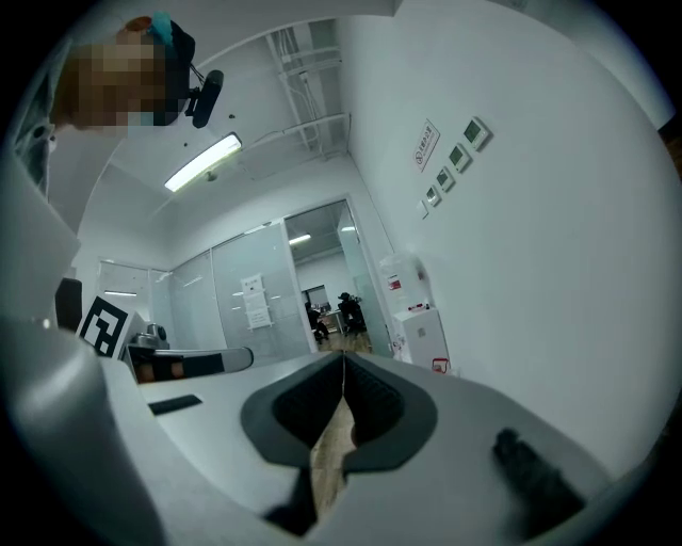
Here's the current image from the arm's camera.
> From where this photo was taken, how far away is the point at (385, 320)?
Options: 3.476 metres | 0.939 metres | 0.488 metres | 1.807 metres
1.807 metres
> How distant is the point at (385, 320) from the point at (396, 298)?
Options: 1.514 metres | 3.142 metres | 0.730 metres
0.730 metres
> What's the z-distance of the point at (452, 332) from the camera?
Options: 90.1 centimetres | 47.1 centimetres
90.1 centimetres
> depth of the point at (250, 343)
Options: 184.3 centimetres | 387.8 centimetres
184.3 centimetres
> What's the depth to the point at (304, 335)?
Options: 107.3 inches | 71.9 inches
71.9 inches
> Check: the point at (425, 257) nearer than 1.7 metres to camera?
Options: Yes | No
Yes
